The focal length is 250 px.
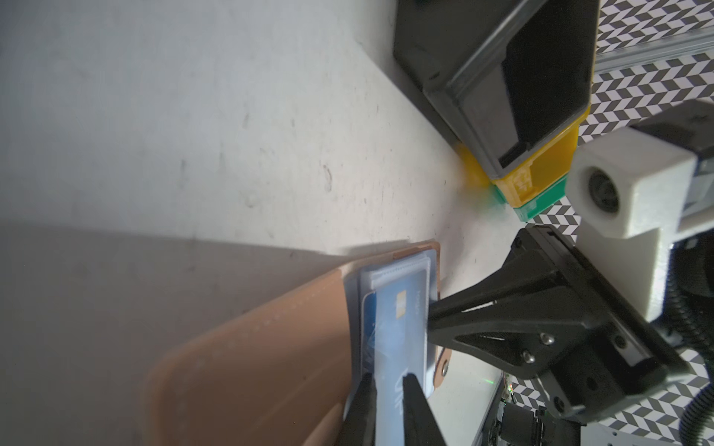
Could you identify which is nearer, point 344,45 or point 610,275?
point 344,45

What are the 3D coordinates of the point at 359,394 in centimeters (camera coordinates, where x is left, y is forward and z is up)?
(0.6, 8.0, -4.7)

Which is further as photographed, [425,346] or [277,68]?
[425,346]

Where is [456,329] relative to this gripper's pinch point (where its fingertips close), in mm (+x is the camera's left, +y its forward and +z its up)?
(-46, 52, 0)

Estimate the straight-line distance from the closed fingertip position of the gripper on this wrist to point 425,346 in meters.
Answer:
0.07

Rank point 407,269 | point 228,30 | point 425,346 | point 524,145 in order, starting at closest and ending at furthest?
1. point 228,30
2. point 407,269
3. point 425,346
4. point 524,145

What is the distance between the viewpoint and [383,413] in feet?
0.37

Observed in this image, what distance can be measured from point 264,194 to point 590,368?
18.2 cm

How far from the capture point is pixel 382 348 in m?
0.11

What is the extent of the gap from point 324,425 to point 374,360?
0.04 metres

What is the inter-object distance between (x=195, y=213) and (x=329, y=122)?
0.05 meters

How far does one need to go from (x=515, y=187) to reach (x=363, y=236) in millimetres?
191

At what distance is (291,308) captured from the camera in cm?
7.1

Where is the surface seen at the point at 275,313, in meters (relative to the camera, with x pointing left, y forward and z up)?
(0.027, 0.067, -0.019)

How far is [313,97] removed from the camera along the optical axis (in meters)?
0.07

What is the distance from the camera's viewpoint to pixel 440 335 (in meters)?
0.15

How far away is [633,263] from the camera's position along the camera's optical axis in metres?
0.12

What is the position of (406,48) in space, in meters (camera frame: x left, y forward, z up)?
(-0.013, 0.105, 0.075)

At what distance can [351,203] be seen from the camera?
96 mm

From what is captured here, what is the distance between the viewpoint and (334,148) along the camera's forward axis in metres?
0.08

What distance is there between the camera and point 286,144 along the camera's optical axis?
0.226ft

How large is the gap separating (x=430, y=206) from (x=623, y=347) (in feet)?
0.40

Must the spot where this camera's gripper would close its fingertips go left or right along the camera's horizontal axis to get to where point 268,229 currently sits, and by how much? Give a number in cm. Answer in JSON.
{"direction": "left", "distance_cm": 3.0}

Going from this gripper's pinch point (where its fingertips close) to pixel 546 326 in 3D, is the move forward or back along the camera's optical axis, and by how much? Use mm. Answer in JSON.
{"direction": "forward", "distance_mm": 33}

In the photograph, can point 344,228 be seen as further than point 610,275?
No

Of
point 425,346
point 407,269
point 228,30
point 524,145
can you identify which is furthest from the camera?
point 524,145

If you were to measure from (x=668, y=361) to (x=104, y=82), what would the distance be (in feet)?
0.69
